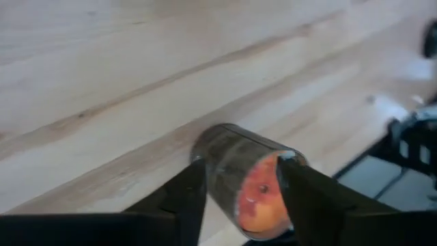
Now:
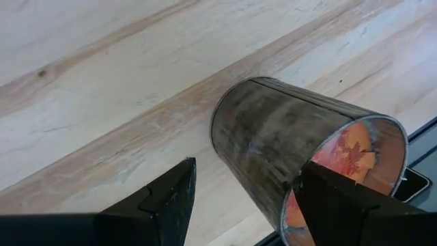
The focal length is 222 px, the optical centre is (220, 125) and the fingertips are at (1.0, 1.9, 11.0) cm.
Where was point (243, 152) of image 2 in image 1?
[213, 171]
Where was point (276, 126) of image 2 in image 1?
[233, 154]
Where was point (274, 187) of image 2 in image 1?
[230, 190]
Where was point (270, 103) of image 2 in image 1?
[231, 141]
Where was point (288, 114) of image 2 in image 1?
[241, 147]
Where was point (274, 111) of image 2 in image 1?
[233, 146]
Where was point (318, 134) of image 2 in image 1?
[254, 158]
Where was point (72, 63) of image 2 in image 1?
[102, 109]
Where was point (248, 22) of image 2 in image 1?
[219, 87]
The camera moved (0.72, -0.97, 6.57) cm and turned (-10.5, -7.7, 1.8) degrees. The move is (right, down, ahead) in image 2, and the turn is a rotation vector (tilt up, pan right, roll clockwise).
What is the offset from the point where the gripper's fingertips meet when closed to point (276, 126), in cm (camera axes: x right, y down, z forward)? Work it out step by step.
Same point in image 1: (233, 154)
Lens distortion: small, but there's too little parallax to triangulate reliably
Estimated depth ≈ 10.8 cm
Right of the camera = (x - centre x) * depth / focal length = (276 - 220) * 10.8 / 222 = 2.7 cm
Down from the camera = (y - centre y) * depth / focal length = (126 - 125) * 10.8 / 222 = 0.0 cm
Offset = (right, down, depth) - fingertips = (2.7, 0.0, 10.8) - (1.0, 1.9, 11.0) = (1.7, -1.9, -0.2) cm
Is that point where the fingertips would close? maybe
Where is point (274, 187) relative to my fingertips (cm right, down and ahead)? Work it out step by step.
Same point in image 1: (230, 190)
Lens distortion: small
Corrected for the turn = (230, 190) rotated by (10.5, 7.7, -1.8) degrees = (261, 147)
Shift in y = 147 - 187 = -40 px
Pixels from centre = 147 - 125 = 22 px
Depth = (focal length * move down - pixels from centre * move ahead) / shift = (222 * (-0.97) - 22 * 6.57) / (-40) = (-215.34 - 144.54) / (-40) = -359.88 / (-40) = 9.0 cm
Right of the camera = (x - centre x) * depth / focal length = (274 - 220) * 9.0 / 222 = 2.2 cm
Down from the camera = (y - centre y) * depth / focal length = (187 - 125) * 9.0 / 222 = 2.5 cm
Offset = (right, down, depth) - fingertips = (2.2, 2.5, 9.0) - (1.0, 1.9, 11.0) = (1.2, 0.6, -2.0) cm
Is that point where the fingertips would close? yes
